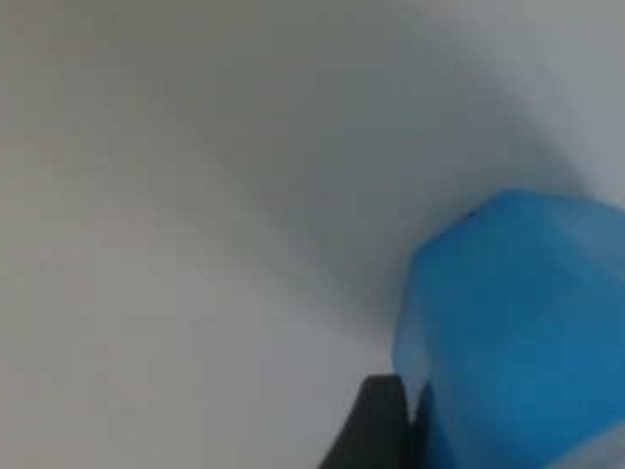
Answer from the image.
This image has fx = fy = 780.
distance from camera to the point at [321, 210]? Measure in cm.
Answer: The point at [321, 210] sits about 13.6 cm away.
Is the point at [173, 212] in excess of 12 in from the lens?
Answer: No.
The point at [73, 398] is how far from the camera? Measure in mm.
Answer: I'd estimate 153 mm.
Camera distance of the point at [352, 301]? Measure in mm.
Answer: 143 mm from the camera.
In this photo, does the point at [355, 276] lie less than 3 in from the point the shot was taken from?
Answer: No.
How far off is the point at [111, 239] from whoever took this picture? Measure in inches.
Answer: 5.5 in from the camera.
